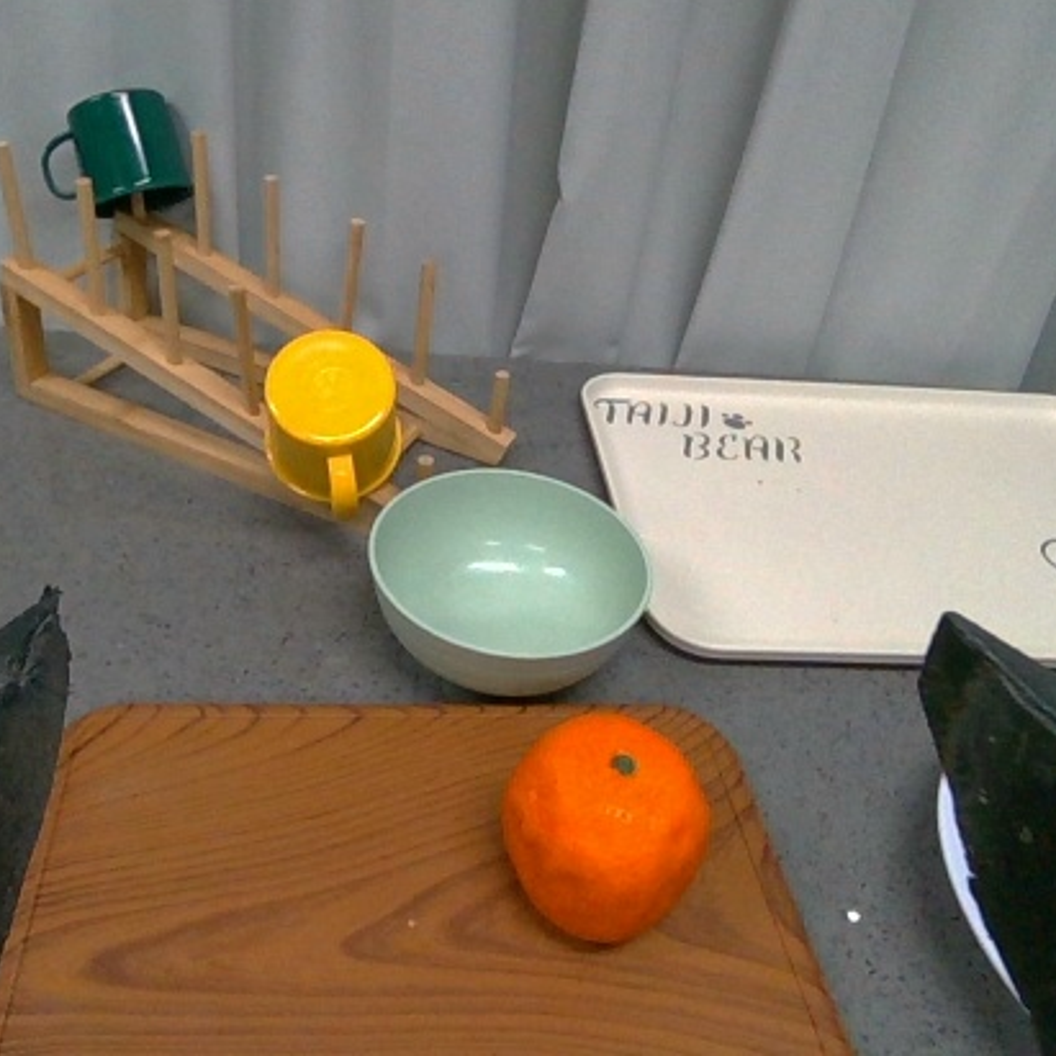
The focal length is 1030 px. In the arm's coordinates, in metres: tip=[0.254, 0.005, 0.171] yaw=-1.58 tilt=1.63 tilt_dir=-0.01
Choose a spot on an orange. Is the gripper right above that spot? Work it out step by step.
Orange: at (607, 818)
Where the gripper would land: below the picture
Offset right in the picture ≈ 0.069 m
Offset up in the picture ≈ 0.176 m
Picture right, in the arm's axes = (cos(yaw), sin(yaw)) = (cos(-1.58), sin(-1.58)) = (-0.009, -1.000)
Picture up, in the arm's axes = (-sin(yaw), cos(yaw)) = (1.000, -0.009)
Move = offset right × picture right + offset up × picture up = 0.069 × (-0.009, -1.000) + 0.176 × (1.000, -0.009) = (0.175, -0.071) m
New position = tip + move = (0.254, 0.005) + (0.175, -0.071) = (0.429, -0.066) m
Length of the move = √(0.175² + (-0.071)²) = 0.189 m
Lined up (within 0.02 m)? 0.189 ≥ 0.02, so no
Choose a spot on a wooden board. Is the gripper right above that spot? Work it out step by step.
Wooden board: at (265, 877)
Where the gripper would land: below the picture
Offset right in the picture ≈ -0.052 m
Offset up in the picture ≈ 0.199 m
Picture right, in the arm's axes = (cos(yaw), sin(yaw)) = (cos(-1.58), sin(-1.58)) = (-0.009, -1.000)
Picture up, in the arm's axes = (-sin(yaw), cos(yaw)) = (1.000, -0.009)
Move = offset right × picture right + offset up × picture up = -0.052 × (-0.009, -1.000) + 0.199 × (1.000, -0.009) = (0.199, 0.050) m
New position = tip + move = (0.254, 0.005) + (0.199, 0.050) = (0.453, 0.055) m
Length of the move = √(0.199² + 0.050²) = 0.205 m
Lined up (within 0.02 m)? 0.205 ≥ 0.02, so no
